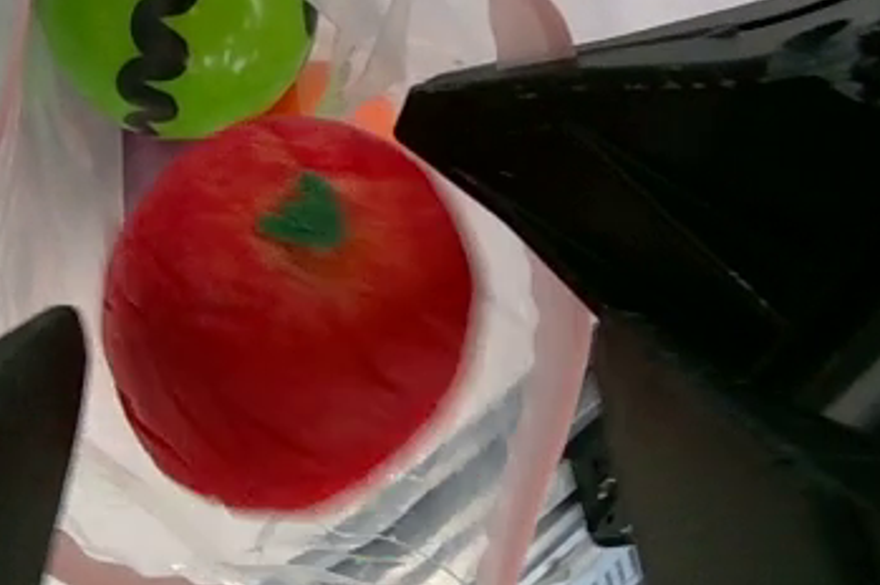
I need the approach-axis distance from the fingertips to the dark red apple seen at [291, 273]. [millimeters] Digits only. 10
